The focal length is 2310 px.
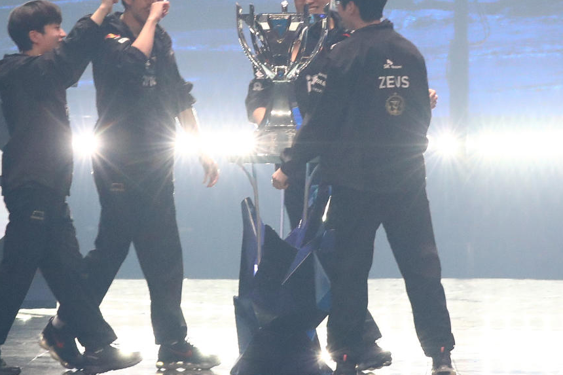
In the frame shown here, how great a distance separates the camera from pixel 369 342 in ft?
31.6

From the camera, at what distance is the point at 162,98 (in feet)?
31.8

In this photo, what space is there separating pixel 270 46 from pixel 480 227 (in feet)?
46.9

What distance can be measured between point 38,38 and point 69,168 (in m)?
0.55

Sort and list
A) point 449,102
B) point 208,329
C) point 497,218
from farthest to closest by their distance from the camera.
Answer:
point 449,102, point 497,218, point 208,329

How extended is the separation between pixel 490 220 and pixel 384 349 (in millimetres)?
13846

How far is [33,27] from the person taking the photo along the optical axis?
31.1 ft

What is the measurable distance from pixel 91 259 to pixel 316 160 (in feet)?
3.60

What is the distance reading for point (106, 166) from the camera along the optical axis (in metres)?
9.54

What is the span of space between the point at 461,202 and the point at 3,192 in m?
18.2

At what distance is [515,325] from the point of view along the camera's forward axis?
12.0 metres

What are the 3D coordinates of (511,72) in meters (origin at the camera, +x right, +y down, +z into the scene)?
(4.15, -2.08, 41.62)

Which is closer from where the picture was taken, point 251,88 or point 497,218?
point 251,88

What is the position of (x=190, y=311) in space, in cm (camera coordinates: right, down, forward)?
(-52, 71, 1320)

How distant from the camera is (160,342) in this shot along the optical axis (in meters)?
9.76

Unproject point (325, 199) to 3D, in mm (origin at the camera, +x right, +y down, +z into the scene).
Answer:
(186, 52, 9740)

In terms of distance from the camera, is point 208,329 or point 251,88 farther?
point 208,329

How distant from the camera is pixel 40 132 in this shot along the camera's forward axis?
929 cm

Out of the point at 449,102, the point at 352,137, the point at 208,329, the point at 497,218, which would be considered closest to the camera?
the point at 352,137

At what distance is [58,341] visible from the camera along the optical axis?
9569mm

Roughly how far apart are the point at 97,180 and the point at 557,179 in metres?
19.9

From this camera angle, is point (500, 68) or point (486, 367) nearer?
point (486, 367)

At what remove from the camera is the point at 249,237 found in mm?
9642
